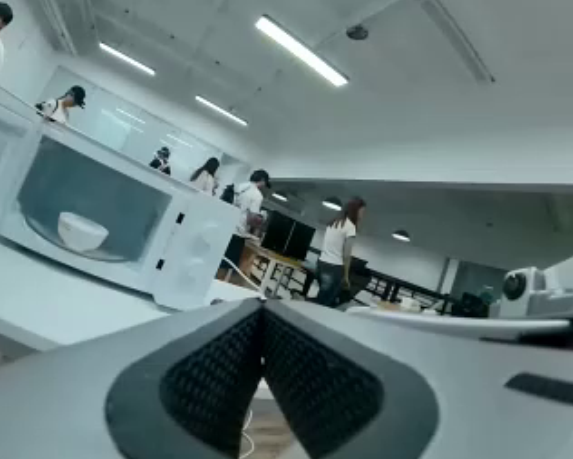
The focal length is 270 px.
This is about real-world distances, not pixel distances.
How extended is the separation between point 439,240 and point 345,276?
11.145ft

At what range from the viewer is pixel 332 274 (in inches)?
97.79

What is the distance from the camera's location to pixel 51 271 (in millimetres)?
404

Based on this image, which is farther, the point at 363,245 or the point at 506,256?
the point at 363,245

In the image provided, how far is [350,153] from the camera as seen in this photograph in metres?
4.026

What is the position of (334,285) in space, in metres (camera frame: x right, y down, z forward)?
(0.425, 0.504, 2.488)

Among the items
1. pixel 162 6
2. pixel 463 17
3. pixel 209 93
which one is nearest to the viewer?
pixel 463 17

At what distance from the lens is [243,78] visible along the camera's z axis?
15.662 feet

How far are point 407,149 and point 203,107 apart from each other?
420.7 centimetres

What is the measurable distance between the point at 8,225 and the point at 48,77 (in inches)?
245.35

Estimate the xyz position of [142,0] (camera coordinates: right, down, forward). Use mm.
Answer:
(-2339, -3643, 3080)

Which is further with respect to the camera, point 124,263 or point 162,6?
point 162,6

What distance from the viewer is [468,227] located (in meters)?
4.768

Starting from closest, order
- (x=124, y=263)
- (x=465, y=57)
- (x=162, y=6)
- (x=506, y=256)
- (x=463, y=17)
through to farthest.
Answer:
(x=124, y=263) < (x=463, y=17) < (x=465, y=57) < (x=162, y=6) < (x=506, y=256)

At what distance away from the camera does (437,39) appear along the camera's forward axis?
2.346 m

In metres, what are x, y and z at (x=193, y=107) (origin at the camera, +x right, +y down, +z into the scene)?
(-1.983, -2.537, 5.189)

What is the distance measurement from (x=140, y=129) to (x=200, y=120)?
1.275 m

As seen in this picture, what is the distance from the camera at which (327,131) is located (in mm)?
4516

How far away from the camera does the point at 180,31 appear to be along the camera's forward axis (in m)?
3.808

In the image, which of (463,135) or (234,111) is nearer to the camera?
(463,135)

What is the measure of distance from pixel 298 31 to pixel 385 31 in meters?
1.235

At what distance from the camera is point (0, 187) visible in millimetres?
306

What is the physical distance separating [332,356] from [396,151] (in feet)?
12.411
